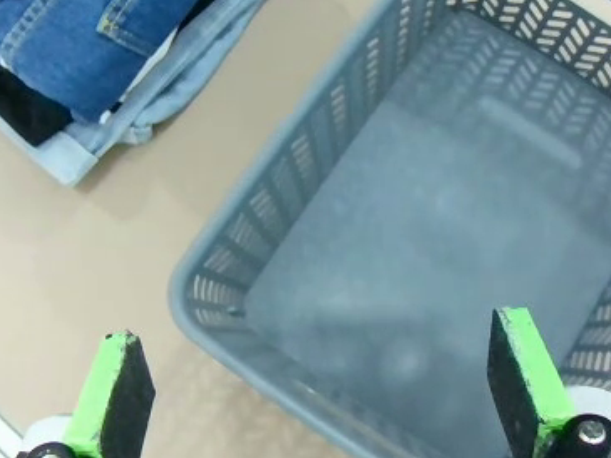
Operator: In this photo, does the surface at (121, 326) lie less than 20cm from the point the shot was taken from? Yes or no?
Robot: no
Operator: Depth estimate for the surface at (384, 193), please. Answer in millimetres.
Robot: 402mm
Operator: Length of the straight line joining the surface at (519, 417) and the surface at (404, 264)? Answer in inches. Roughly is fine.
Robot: 11in
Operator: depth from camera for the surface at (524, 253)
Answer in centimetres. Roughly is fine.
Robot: 39cm
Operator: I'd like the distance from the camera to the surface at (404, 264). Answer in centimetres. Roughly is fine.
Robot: 39cm
